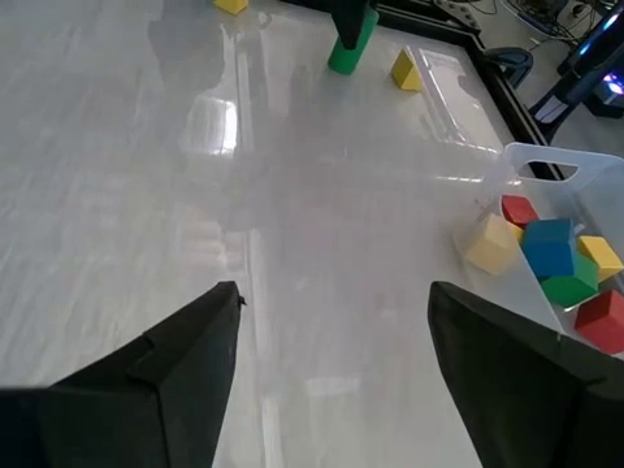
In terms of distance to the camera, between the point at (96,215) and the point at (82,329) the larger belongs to the point at (96,215).
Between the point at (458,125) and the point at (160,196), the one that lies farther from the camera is the point at (458,125).
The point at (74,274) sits 238 mm from the camera.
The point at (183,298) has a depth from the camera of 252 mm.
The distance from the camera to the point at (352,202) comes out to 348 mm.
